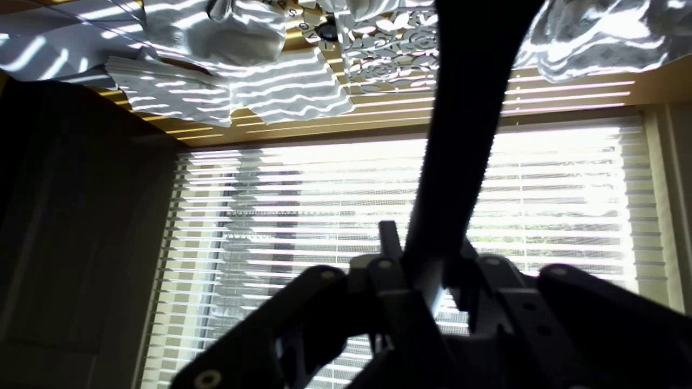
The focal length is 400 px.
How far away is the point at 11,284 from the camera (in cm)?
96.1

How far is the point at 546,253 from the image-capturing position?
618 millimetres

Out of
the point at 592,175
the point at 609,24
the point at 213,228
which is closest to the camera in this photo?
the point at 609,24

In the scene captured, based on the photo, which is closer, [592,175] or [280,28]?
[280,28]

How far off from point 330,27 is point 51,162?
3.098 feet

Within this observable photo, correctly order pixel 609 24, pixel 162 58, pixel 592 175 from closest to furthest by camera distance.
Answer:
pixel 609 24
pixel 162 58
pixel 592 175

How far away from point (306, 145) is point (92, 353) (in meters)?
0.637

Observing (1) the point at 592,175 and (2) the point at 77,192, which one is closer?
(1) the point at 592,175

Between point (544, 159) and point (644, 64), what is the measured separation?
0.206 meters

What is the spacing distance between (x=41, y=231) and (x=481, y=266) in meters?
1.168

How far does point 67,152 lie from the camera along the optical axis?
1024mm

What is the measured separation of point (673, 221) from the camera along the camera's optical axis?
0.583 m

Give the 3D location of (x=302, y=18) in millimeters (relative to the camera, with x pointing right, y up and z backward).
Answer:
(-53, 205, -454)

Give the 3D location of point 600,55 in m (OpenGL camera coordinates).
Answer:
(0.301, 0.170, -0.475)

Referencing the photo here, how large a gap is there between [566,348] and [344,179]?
2.277ft

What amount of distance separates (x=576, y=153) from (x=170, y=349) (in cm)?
83.2

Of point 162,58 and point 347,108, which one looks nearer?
point 162,58

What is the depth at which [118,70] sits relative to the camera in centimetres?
54.4

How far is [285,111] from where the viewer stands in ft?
2.112

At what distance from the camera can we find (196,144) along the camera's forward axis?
33.48 inches

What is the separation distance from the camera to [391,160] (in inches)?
29.39

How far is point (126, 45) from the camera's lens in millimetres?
520

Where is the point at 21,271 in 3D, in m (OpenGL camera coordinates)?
(-0.794, -0.180, -0.962)
